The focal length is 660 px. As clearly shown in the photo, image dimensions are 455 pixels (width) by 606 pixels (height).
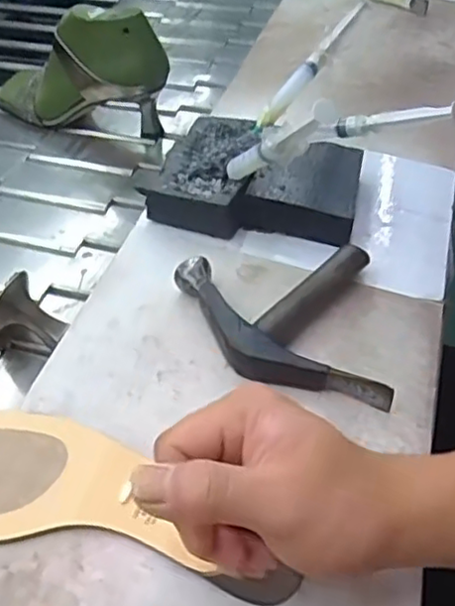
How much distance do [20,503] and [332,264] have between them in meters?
0.254

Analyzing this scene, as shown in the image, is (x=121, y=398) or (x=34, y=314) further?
(x=34, y=314)

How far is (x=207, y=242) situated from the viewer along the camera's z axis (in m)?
0.521

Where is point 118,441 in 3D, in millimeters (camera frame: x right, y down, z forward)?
(-65, 82, 399)

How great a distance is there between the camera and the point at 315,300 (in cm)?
45.7

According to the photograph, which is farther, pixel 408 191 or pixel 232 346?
pixel 408 191

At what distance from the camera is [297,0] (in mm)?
864

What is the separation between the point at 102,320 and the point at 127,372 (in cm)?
5.3

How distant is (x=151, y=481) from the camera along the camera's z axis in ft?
0.871

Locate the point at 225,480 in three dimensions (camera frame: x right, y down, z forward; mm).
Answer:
(-1, 70, 264)

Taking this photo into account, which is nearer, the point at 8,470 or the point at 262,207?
the point at 8,470

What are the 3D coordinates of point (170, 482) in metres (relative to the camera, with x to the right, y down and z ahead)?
(-0.022, 0.070, 0.264)

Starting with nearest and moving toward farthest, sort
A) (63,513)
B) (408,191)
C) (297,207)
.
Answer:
(63,513)
(297,207)
(408,191)

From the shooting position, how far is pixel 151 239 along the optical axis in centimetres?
53.1

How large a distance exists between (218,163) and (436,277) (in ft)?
0.657

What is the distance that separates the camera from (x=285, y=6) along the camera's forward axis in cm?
84.4

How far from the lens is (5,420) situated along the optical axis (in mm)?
411

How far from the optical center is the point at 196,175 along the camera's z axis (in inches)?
21.17

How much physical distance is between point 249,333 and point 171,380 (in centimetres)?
5.9

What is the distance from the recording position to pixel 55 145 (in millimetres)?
745

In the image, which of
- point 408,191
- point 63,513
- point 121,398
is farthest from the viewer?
point 408,191

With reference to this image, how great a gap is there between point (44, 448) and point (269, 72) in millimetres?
503

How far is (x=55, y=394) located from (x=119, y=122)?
1.483 ft
